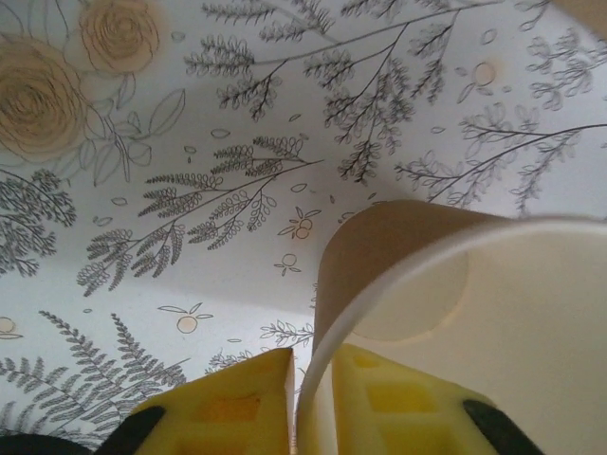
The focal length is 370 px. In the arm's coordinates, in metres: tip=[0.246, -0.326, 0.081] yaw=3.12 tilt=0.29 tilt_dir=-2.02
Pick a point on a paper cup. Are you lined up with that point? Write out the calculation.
Paper cup: pixel (446, 314)
Where the gripper would land: (293, 279)
Gap right in the image ≈ 0.064 m
Gap up in the image ≈ -0.017 m
Image right, in the arm's axes = (cos(yaw), sin(yaw)) = (cos(3.12), sin(3.12)) = (-1.000, 0.022)
Image up, in the arm's axes = (-sin(yaw), cos(yaw)) = (-0.022, -1.000)
Move = gap right × image right + gap up × image up = 0.064 × (-1.000, 0.022) + (-0.017) × (-0.022, -1.000) = (-0.064, 0.018) m
New position = tip + move = (0.246, -0.326) + (-0.064, 0.018) = (0.182, -0.308) m
Length of the move = √((-0.064)² + 0.018²) = 0.066 m
Lined up (within 0.02 m)? 0.066 ≥ 0.02, so no
